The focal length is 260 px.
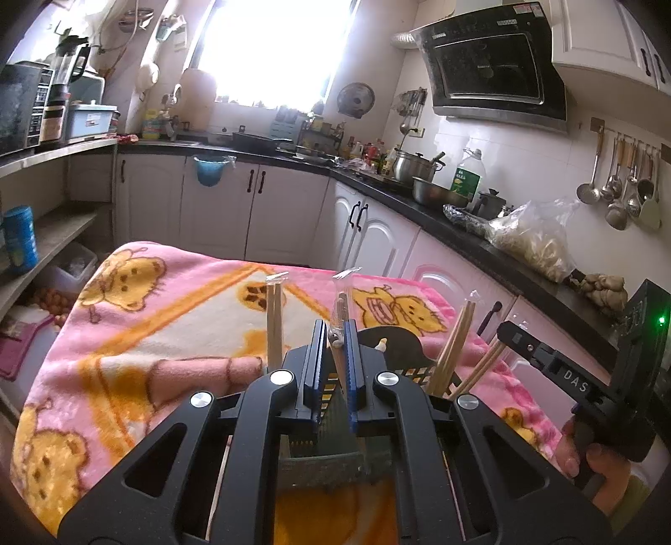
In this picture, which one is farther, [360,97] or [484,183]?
[360,97]

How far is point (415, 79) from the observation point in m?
1.56

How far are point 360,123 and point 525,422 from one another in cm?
208.0

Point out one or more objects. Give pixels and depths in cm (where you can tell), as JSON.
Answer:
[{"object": "white cabinets", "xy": [377, 247], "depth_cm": 100.6}, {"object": "perforated holder", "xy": [331, 452]}]

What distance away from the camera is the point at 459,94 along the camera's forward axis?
108.8 cm

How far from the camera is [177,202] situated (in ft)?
3.88

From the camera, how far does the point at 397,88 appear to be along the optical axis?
1751 millimetres

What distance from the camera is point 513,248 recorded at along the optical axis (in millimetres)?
549

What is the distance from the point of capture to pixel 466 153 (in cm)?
106.5

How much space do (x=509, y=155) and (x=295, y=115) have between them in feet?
4.79

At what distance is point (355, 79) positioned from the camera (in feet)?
5.41

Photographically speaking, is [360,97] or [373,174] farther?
[360,97]

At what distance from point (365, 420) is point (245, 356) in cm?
29.5

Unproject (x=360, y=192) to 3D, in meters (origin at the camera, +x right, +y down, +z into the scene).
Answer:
(0.115, -0.339, 1.133)

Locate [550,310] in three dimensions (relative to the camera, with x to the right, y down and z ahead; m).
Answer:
(0.427, 0.087, 0.378)

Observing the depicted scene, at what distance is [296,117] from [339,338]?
1.96 m

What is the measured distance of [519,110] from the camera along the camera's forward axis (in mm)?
781
